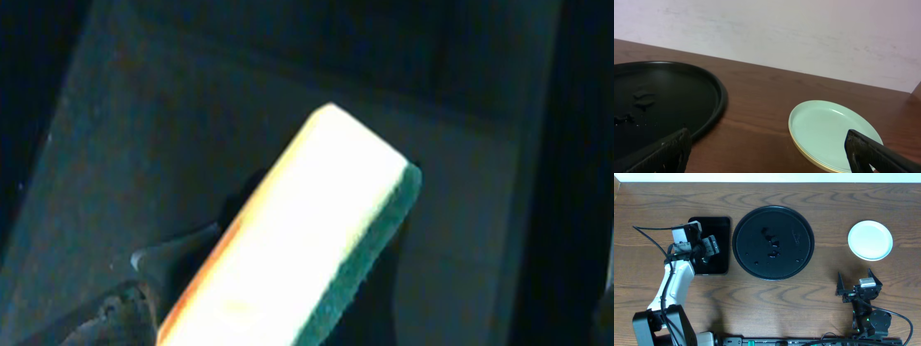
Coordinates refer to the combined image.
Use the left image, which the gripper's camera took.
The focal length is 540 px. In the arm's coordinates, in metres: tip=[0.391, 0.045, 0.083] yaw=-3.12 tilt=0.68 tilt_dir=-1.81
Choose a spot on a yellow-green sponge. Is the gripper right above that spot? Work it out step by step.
Yellow-green sponge: pixel (290, 270)
Spot straight below the gripper: (340, 288)
Gap right in the picture ≈ -0.013 m
Gap up in the picture ≈ 0.004 m
Picture right, in the arm's axes = (cos(yaw), sin(yaw)) = (cos(-3.12), sin(-3.12)) = (-1.000, -0.022)
Picture up, in the arm's axes = (-sin(yaw), cos(yaw)) = (0.022, -1.000)
Move = gap right * picture right + gap up * picture up = -0.013 * (-1.000, -0.022) + 0.004 * (0.022, -1.000) = (0.013, -0.004) m
Target = tip + move = (0.391, 0.045) + (0.013, -0.004) = (0.404, 0.041) m
Length of the move = sqrt(0.013^2 + (-0.004)^2) = 0.014 m
Lined up (within 0.02 m)? 0.014 < 0.02, so yes
